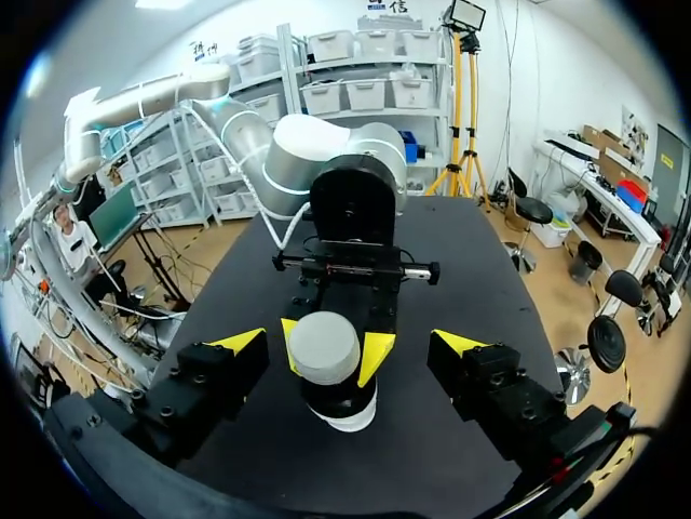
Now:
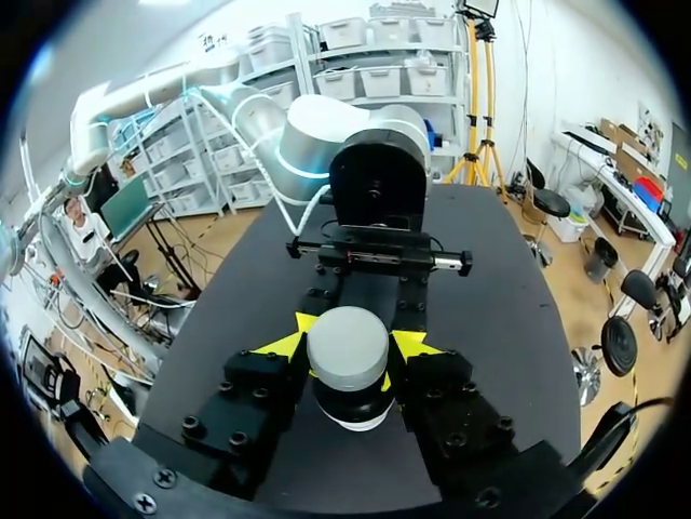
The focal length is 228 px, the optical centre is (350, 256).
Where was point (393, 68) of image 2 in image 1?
[378, 81]
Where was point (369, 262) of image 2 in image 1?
[346, 273]
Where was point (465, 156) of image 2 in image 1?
[448, 167]
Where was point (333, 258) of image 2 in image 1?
[314, 271]
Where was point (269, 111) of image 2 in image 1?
[256, 129]
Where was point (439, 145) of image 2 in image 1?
[422, 156]
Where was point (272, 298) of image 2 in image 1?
[259, 309]
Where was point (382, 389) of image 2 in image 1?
[359, 384]
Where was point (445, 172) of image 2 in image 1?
[428, 183]
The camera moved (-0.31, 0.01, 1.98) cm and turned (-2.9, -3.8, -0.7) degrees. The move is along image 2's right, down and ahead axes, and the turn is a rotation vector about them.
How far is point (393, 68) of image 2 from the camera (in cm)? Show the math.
Match in image 1: (378, 81)
Lens distortion: too large to triangulate
Estimated depth ≈ 110.8 cm
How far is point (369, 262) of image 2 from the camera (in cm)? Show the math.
Match in image 1: (346, 273)
Lens distortion: small
With the camera's turn undone = (346, 273) rotated by (2.9, 3.8, 0.7) degrees = (361, 261)
Parallax in x = 361 - 369 = -8 px, too small to triangulate
Estimated depth ≈ 17.0 cm
